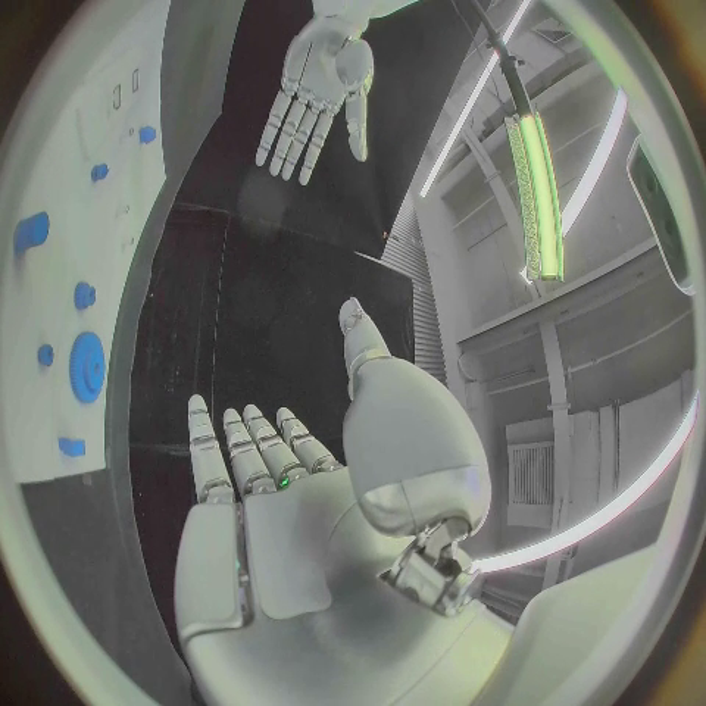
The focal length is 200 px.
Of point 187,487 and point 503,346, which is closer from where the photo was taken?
point 187,487

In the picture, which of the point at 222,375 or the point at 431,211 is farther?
the point at 431,211

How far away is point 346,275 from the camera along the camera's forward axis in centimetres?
99.6

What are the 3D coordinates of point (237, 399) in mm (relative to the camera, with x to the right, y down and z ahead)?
(-420, 147, 693)

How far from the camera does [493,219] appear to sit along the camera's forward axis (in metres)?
1.905

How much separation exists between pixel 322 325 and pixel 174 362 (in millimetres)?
639

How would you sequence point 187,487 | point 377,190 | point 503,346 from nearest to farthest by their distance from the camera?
point 187,487
point 377,190
point 503,346

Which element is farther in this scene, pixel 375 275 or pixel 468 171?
pixel 468 171

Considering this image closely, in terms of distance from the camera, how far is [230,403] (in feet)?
2.204

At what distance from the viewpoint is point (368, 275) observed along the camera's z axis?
1.076m

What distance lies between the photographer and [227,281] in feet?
2.300

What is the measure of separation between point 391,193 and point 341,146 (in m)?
0.418

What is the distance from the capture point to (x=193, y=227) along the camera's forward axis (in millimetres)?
624

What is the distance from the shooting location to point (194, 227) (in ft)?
2.061

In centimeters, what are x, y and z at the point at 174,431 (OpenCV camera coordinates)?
(-63.9, 23.7, 55.2)

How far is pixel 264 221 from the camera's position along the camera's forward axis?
2.616ft

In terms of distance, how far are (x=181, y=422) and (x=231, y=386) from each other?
23.5cm

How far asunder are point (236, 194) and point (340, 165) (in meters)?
0.545

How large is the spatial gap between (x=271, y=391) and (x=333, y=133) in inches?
39.72

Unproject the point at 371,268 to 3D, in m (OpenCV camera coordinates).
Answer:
(0.143, -0.384, 1.097)

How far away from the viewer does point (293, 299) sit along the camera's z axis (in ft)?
2.737

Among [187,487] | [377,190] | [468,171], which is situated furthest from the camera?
[468,171]

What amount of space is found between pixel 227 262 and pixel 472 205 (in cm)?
287.5
